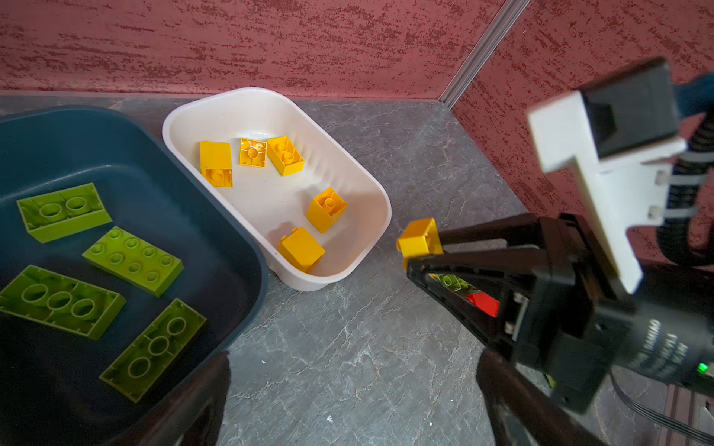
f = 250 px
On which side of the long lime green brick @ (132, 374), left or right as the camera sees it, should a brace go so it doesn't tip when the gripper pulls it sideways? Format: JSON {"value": "right"}
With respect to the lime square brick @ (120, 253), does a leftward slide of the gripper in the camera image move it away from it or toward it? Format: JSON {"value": "toward it"}
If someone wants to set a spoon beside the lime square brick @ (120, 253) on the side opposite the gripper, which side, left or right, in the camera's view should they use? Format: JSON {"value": "left"}
